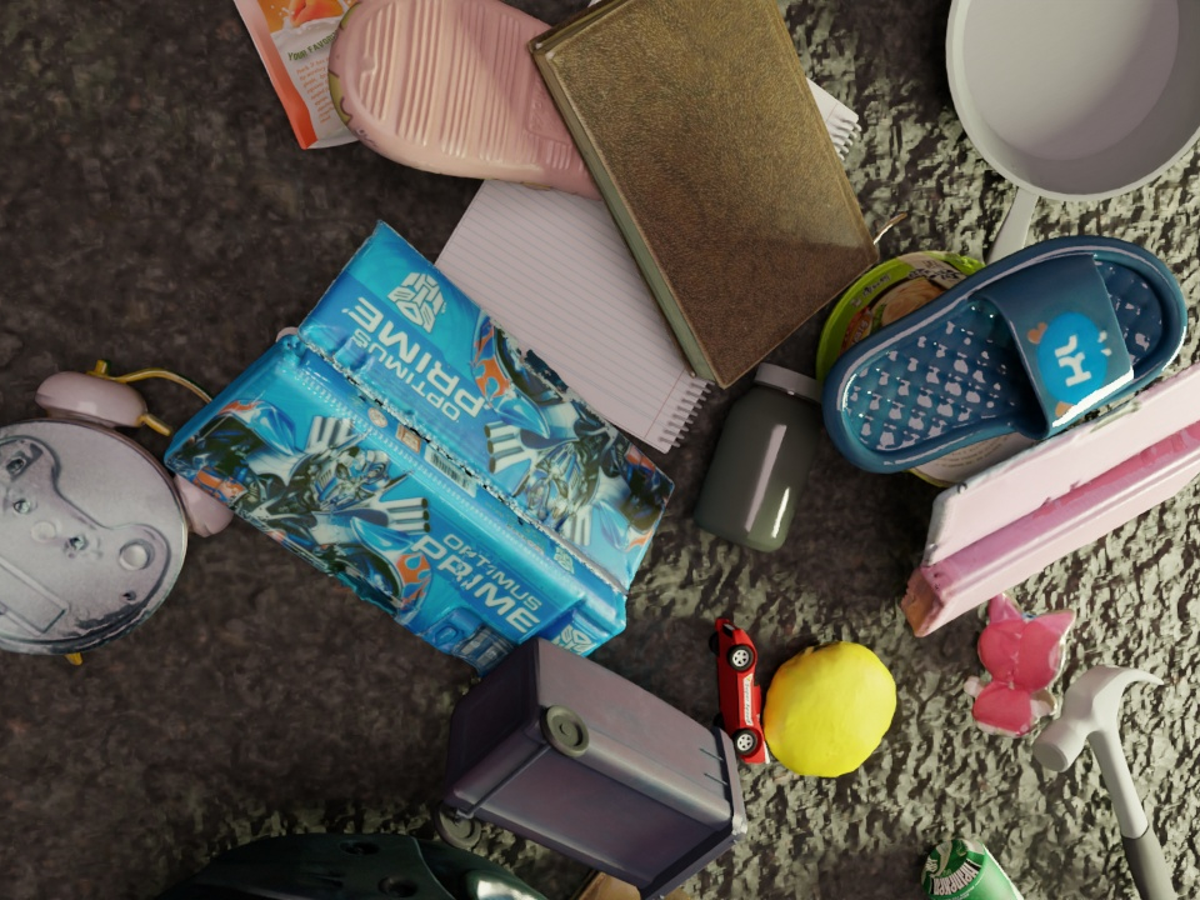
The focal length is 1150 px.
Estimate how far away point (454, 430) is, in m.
0.587
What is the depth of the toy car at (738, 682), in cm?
72.9
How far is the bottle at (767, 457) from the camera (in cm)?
70.5
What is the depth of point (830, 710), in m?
0.731
